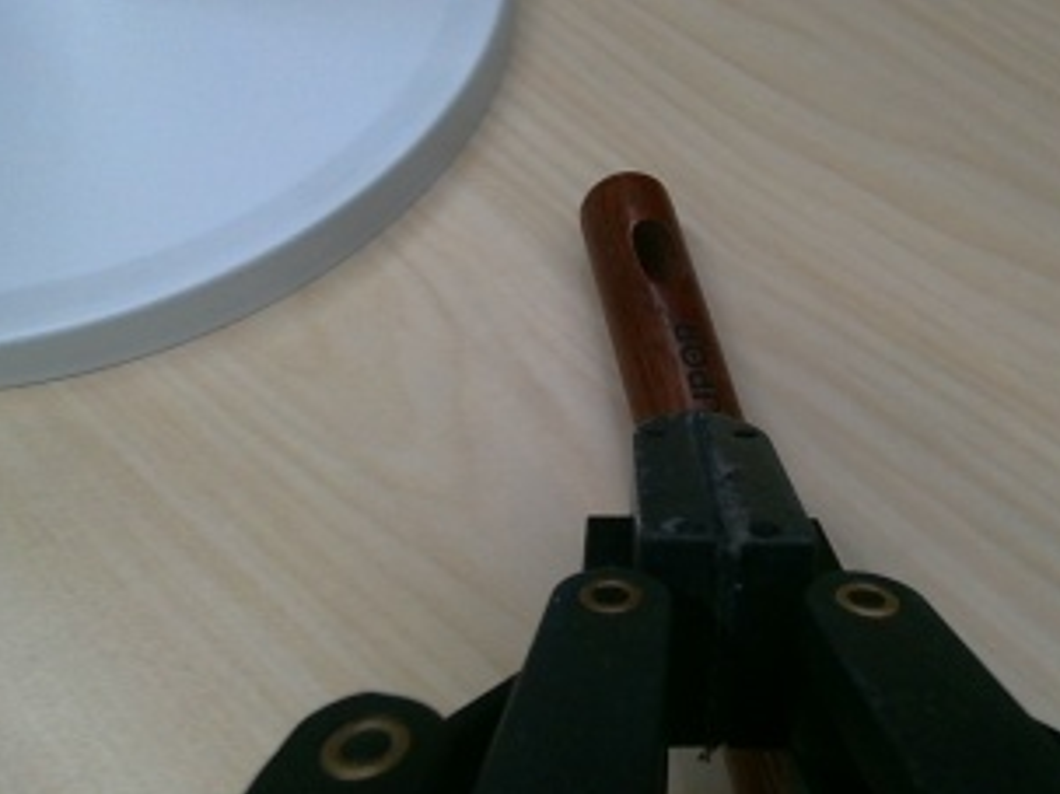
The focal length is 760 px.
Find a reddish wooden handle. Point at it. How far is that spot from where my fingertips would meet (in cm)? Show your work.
Where the fingertips would meet: at (678, 460), depth ≈ 11.2 cm
Reddish wooden handle: at (666, 351), depth ≈ 11.0 cm
Ahead = object depth - fingertip depth = 11.0 - 11.2 = -0.2 cm
Right of the fingertips ≈ -0.2 cm
Down from the fingertips ≈ -1.6 cm
Straight-line distance = √(ahead² + right² + down²) = √((-0.2)² + (-0.2)² + (-1.6)²) = 1.6 cm
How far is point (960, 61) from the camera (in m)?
0.188
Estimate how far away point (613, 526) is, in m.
0.088
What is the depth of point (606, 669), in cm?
6.1
